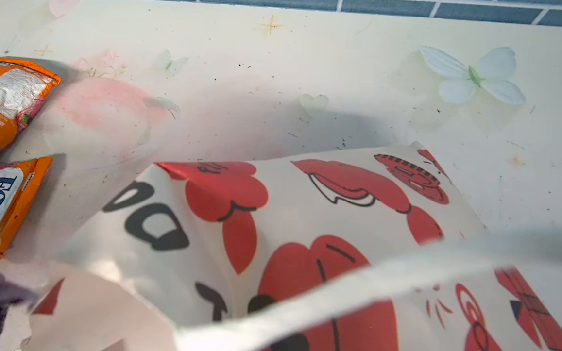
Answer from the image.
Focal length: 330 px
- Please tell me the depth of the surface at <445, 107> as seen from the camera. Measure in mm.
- 399 millimetres.
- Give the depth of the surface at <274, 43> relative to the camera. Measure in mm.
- 432 millimetres.
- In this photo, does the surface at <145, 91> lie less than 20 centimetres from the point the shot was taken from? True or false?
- False.
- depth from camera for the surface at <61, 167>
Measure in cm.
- 34.5 centimetres.
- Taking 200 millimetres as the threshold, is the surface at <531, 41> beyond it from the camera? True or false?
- True.
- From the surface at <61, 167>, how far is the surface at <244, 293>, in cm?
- 34.9 centimetres.
